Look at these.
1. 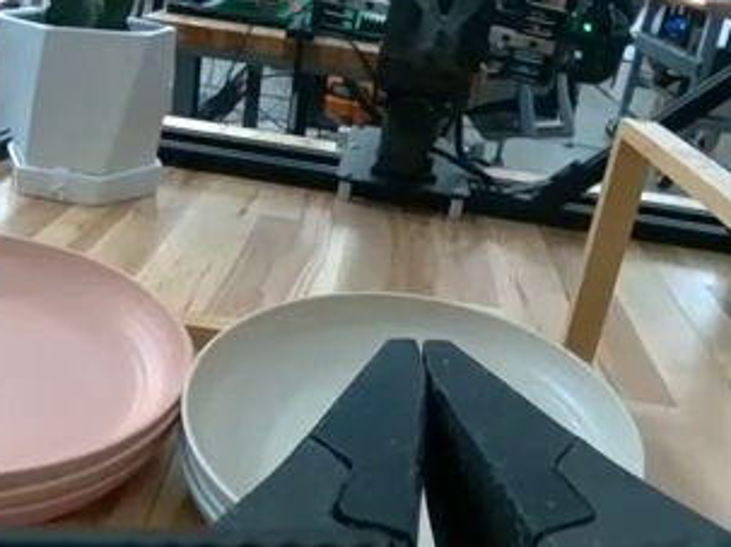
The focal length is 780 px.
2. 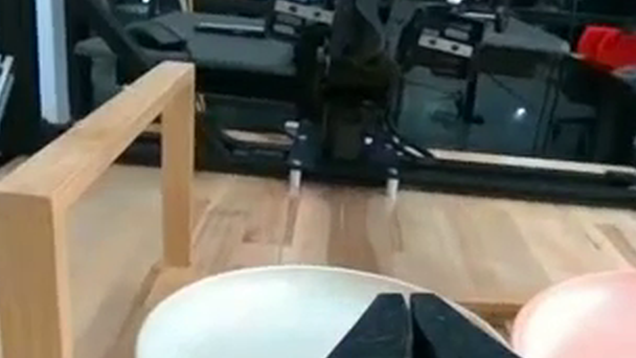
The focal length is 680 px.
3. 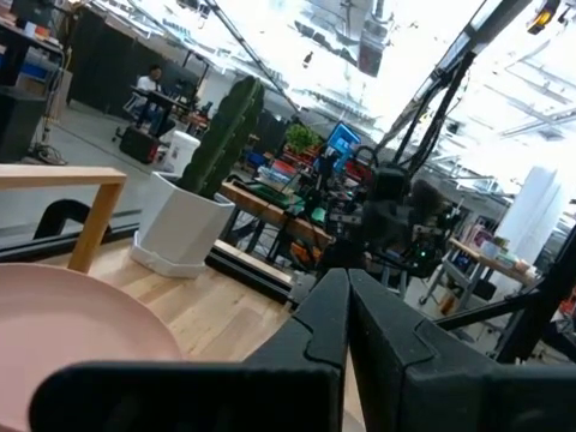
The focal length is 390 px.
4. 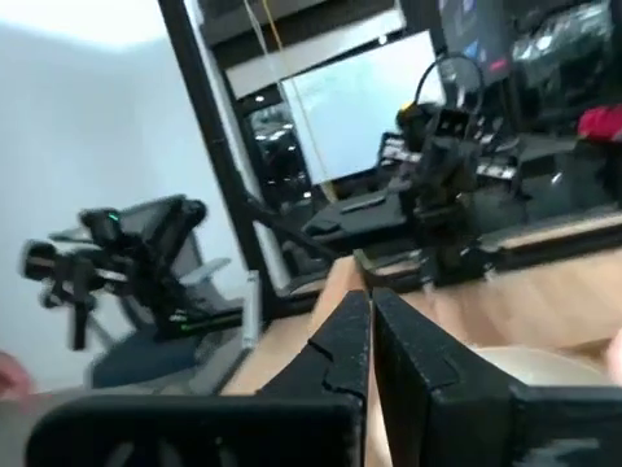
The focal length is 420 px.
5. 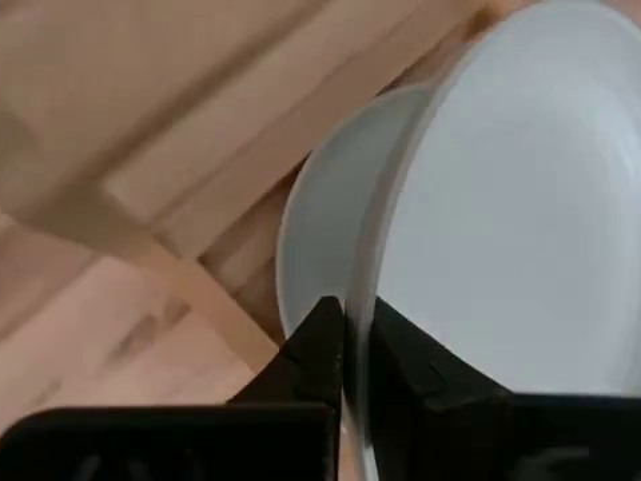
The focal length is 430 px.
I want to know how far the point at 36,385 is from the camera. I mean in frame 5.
Approximately 18.9 cm.
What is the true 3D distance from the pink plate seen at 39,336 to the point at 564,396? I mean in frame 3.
Approximately 39.7 cm.
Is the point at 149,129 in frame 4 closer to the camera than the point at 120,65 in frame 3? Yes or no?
Yes.
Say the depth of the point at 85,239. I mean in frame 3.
Approximately 43.1 cm.
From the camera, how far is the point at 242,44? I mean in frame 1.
Approximately 168.4 cm.
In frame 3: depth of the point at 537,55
Approximately 339.8 cm.
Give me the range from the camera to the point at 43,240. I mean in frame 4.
Approximately 73.4 cm.
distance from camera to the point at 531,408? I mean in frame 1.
Approximately 8.3 cm.
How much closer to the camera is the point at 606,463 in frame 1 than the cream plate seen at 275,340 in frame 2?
31.8 cm.
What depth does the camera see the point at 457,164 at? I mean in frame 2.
Approximately 80.9 cm.
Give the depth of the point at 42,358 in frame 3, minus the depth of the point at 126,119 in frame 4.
-226.2 cm.
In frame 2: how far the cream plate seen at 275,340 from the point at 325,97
Approximately 39.8 cm.
